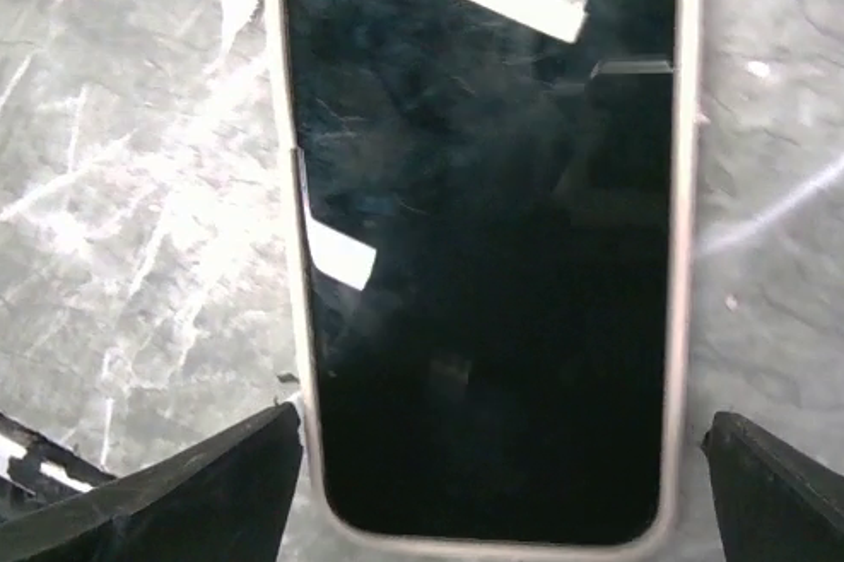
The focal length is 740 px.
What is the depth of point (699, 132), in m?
0.139
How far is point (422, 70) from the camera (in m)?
0.141
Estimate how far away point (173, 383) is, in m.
0.165
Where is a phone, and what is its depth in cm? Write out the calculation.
Pixel: (482, 50)
Endpoints: (294, 234), (689, 245)
Span in the image = sqrt((689 - 294)^2 + (245 - 234)^2) = 395 px
Real span ≈ 8.0 cm
Depth = focal length * real span / span in the image = 740 * 8.0 / 395 = 15.0 cm
